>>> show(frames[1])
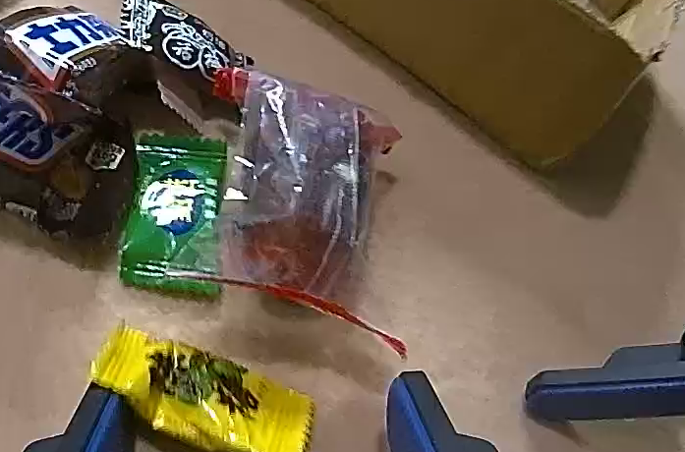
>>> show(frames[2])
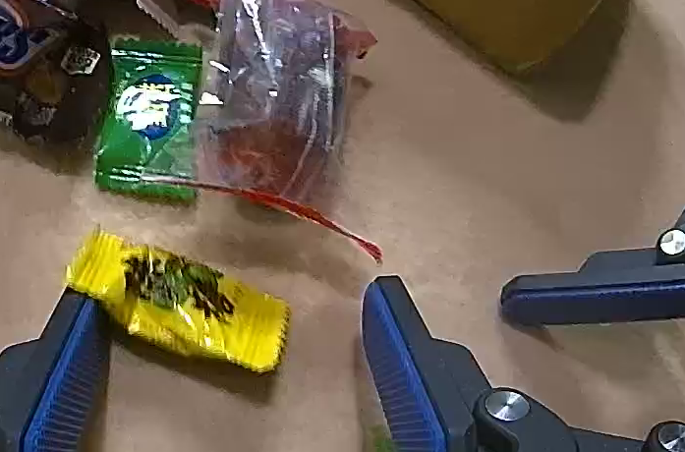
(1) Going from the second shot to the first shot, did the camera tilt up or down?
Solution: Up.
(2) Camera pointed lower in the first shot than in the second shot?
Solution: No.
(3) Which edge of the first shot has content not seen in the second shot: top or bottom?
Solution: Top.
